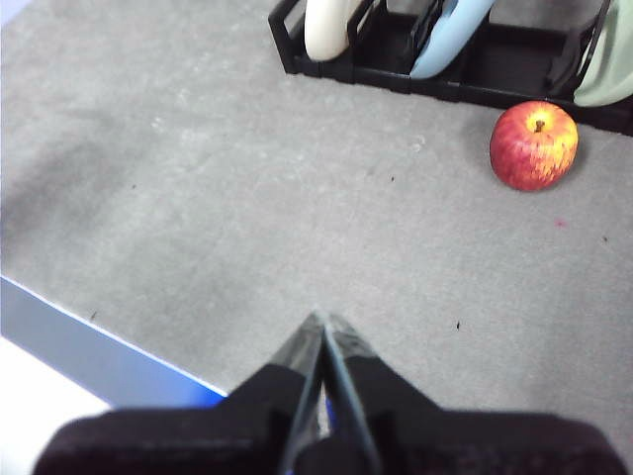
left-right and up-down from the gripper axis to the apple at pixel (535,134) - 176 millimetres to the right; 17 millimetres up
